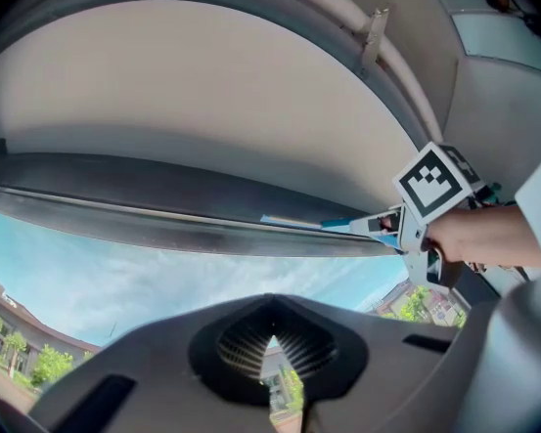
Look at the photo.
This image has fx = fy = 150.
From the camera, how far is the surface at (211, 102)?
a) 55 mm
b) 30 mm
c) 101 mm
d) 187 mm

d

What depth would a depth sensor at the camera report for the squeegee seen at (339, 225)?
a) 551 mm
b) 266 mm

b

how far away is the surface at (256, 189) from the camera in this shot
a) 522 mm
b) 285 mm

b

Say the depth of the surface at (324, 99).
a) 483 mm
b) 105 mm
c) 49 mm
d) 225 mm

d

